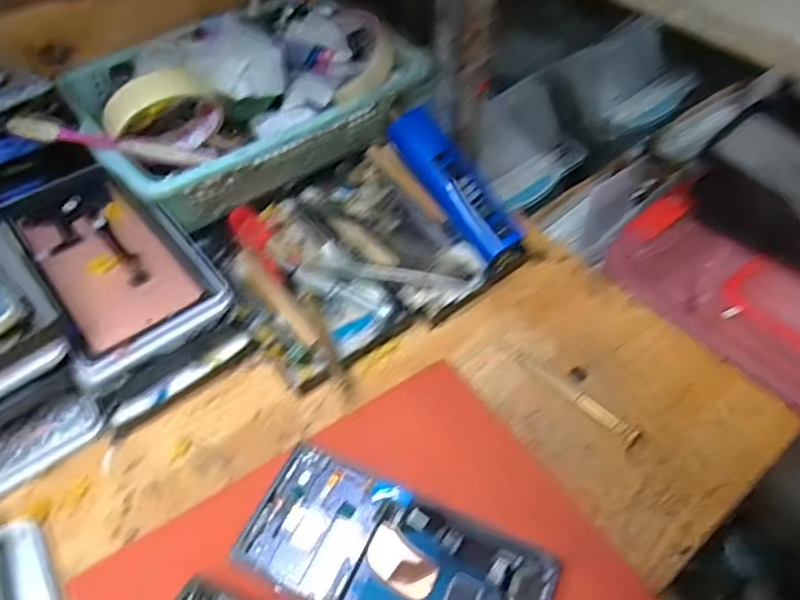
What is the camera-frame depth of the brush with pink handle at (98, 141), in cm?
46.4
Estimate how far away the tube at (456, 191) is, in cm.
47.9
